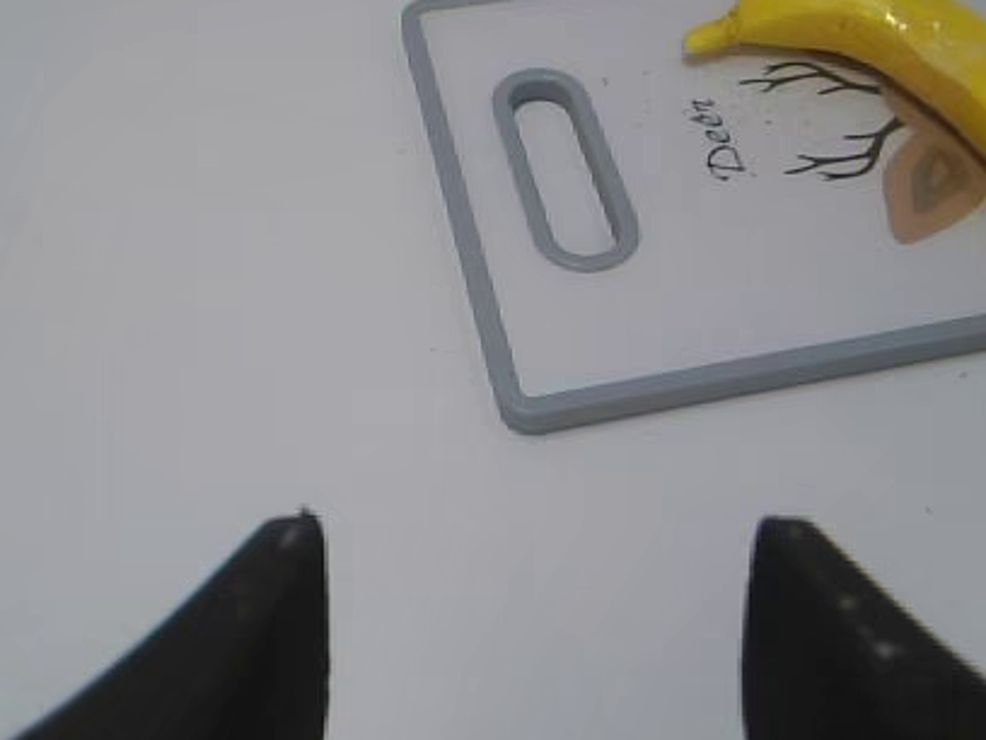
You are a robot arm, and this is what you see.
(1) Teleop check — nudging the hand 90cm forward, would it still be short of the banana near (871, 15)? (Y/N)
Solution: N
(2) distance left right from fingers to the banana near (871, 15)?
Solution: 5.4in right
